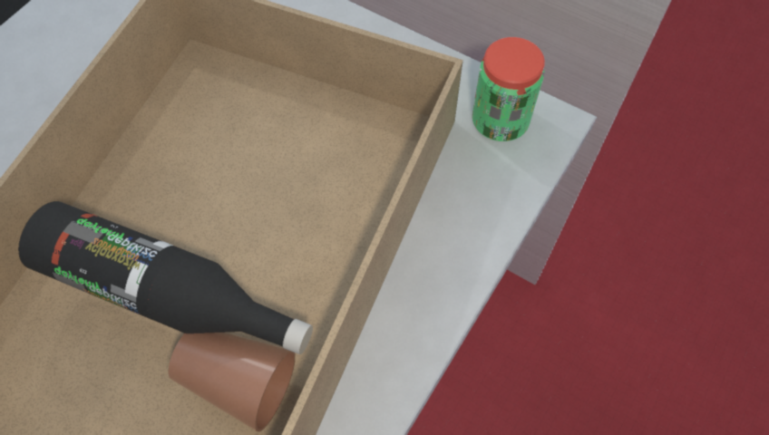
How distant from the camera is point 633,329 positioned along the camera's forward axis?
1.667 m

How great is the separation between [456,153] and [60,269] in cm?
47.7

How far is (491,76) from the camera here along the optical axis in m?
0.793

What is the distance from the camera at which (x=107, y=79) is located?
829mm

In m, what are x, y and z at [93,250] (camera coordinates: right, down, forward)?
(-0.283, 0.032, 0.671)

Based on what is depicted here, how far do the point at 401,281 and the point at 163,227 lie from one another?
0.294 meters

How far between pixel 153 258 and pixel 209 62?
14.98 inches

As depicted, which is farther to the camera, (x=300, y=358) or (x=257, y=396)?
(x=300, y=358)

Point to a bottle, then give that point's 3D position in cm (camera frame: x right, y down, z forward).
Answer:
(149, 276), at (-22.5, 5.7, 65.8)

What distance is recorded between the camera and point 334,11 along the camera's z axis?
39.29 inches

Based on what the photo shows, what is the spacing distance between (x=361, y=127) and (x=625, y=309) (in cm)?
106.5

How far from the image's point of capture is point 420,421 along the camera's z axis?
156.9 cm

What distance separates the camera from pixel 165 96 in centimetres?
92.4

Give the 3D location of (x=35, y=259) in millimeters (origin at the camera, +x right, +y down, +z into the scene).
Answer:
(-347, 42, 686)

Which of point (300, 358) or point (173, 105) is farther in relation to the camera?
point (173, 105)

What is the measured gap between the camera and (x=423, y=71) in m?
0.831

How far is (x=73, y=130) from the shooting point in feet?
2.627

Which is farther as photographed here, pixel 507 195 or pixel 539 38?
pixel 539 38
